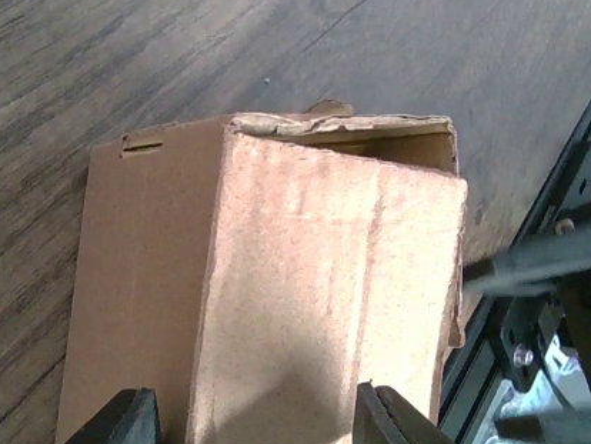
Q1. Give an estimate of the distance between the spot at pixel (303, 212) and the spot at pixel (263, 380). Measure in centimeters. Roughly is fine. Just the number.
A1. 3

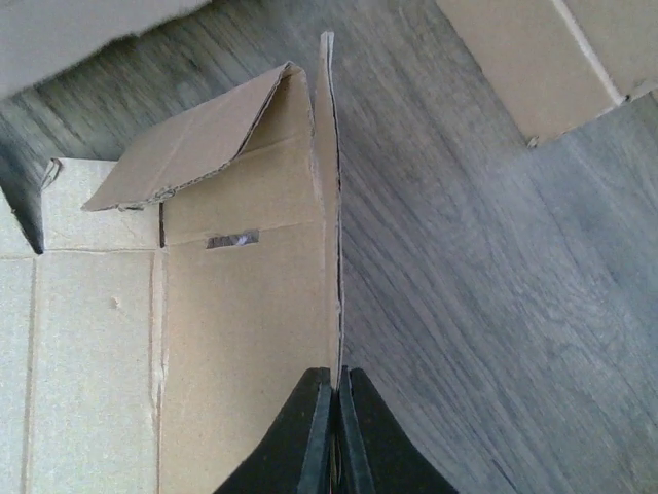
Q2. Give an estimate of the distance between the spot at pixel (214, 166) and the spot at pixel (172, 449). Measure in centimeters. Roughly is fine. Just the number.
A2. 13

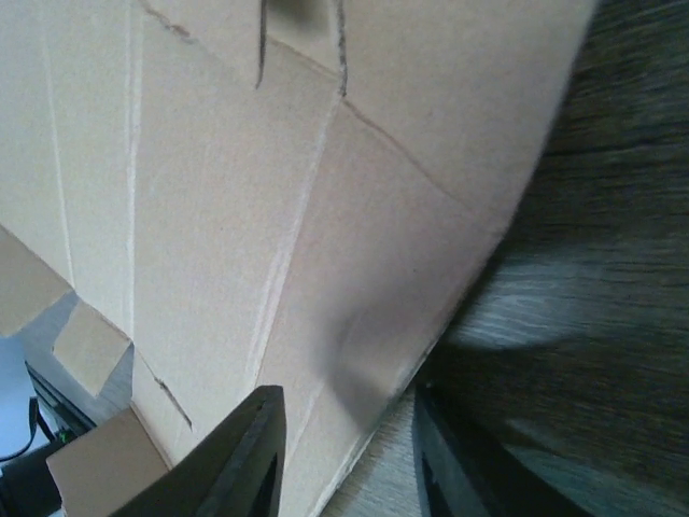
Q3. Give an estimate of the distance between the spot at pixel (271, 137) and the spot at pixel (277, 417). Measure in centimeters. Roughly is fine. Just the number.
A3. 7

